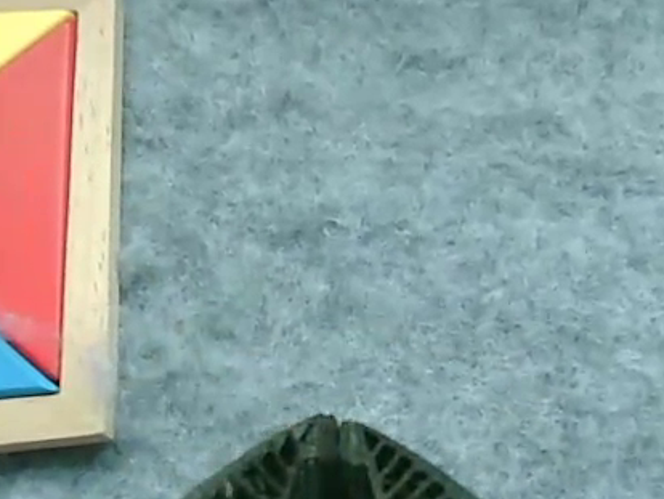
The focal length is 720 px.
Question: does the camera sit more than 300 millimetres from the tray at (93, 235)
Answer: No.

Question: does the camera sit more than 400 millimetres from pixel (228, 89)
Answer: No.

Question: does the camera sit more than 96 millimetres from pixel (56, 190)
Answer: Yes.

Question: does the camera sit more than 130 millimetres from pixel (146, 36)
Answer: Yes.

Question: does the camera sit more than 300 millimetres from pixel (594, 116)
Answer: No.

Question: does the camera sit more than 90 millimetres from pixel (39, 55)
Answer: Yes.

